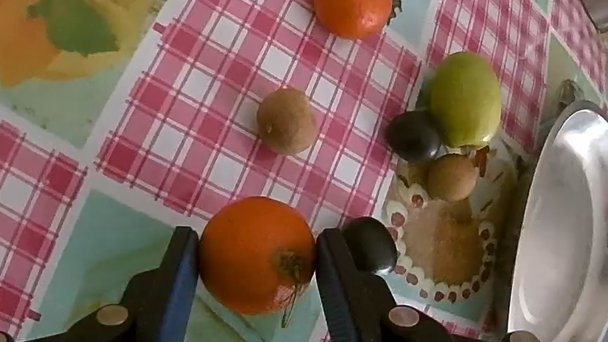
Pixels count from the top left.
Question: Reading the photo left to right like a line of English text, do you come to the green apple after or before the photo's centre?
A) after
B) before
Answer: A)

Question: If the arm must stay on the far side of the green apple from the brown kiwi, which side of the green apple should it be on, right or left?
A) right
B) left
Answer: A)

